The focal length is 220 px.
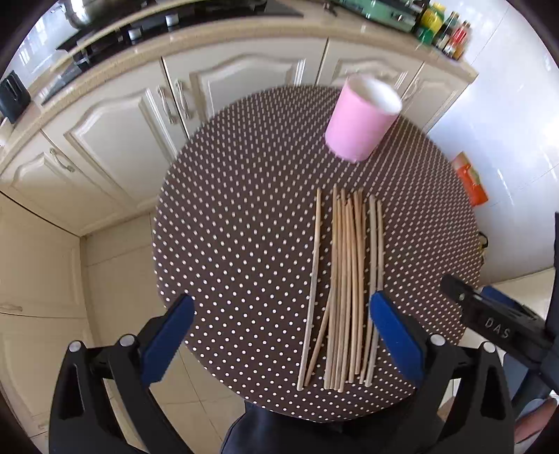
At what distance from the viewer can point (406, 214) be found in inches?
11.24

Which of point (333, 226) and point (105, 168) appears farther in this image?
point (105, 168)

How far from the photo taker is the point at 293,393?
20.1 centimetres

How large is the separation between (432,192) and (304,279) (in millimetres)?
281

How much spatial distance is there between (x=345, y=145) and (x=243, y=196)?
0.518 feet

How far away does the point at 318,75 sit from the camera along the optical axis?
0.491m

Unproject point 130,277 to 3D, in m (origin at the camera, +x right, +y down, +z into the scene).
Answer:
(-0.740, 0.217, 0.852)

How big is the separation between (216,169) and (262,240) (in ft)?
0.385

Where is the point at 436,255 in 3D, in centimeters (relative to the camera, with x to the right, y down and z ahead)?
(24.5, 3.5, 27.2)

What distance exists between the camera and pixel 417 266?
0.263m

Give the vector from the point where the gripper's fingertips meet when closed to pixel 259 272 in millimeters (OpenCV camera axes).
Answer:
(-24, 9, 110)

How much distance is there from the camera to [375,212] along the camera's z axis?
272 millimetres

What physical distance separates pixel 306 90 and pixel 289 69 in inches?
7.78

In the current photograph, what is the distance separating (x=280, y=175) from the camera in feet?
0.918

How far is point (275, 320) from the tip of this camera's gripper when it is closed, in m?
0.115

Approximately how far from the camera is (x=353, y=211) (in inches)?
10.73

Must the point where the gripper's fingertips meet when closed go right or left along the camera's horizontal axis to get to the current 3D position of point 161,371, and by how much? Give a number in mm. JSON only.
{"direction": "left", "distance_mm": 52}

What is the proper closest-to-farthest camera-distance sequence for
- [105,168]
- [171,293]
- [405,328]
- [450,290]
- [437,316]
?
1. [405,328]
2. [450,290]
3. [171,293]
4. [437,316]
5. [105,168]

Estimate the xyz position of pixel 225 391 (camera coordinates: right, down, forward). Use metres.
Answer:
(-0.257, 0.722, 0.764)

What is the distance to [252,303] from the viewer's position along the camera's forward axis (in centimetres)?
23.0

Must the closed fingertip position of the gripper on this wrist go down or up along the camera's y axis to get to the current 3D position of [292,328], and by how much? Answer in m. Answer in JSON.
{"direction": "down", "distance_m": 0.072}

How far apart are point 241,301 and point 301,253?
0.090 m

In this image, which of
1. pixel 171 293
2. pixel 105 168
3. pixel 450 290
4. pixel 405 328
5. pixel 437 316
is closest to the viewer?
pixel 405 328

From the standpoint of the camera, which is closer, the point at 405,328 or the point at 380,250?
the point at 405,328

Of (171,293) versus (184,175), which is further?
(184,175)

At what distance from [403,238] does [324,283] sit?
0.139 metres

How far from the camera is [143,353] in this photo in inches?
2.42
